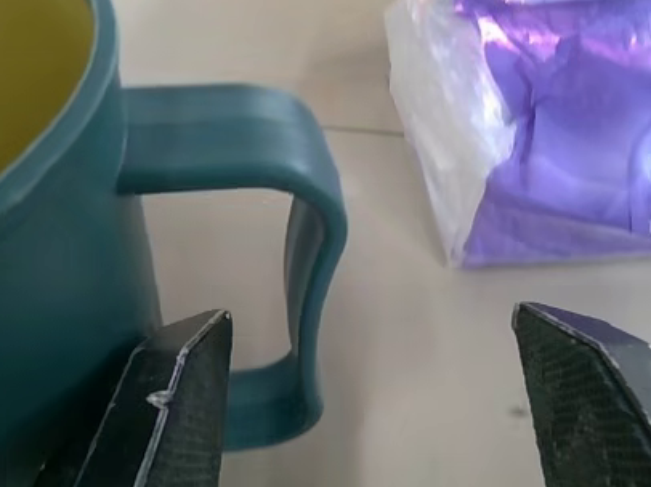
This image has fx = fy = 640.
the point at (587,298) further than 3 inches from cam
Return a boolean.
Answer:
true
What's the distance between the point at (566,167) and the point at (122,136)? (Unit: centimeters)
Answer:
11.6
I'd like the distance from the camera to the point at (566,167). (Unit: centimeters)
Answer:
15.4
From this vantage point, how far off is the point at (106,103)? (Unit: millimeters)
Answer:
63
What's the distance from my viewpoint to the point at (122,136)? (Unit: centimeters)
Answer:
7.2
